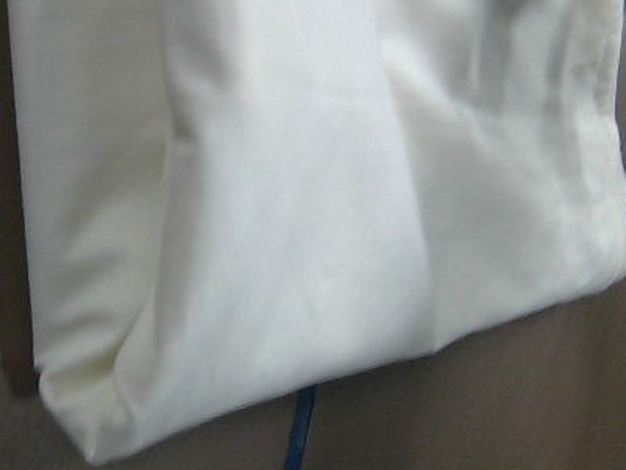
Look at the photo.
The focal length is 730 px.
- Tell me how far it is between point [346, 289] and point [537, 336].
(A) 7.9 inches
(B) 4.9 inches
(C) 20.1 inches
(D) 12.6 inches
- (A) 7.9 inches
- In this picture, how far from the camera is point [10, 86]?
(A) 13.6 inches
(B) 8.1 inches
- (B) 8.1 inches
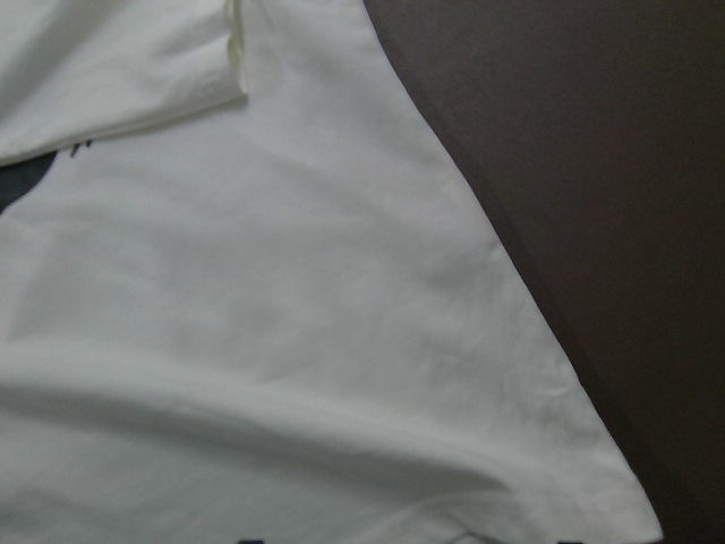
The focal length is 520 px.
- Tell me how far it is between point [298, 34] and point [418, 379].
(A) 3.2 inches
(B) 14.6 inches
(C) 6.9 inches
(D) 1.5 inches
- (C) 6.9 inches
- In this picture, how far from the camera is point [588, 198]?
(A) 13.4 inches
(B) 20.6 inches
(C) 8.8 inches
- (C) 8.8 inches
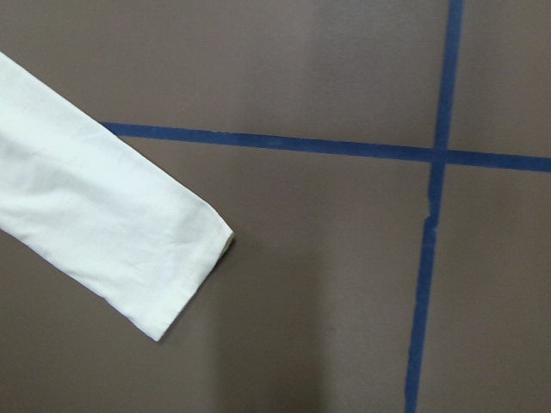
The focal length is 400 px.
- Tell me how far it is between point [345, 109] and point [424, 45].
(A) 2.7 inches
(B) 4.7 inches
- (A) 2.7 inches
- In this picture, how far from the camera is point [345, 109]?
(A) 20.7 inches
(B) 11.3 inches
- (B) 11.3 inches
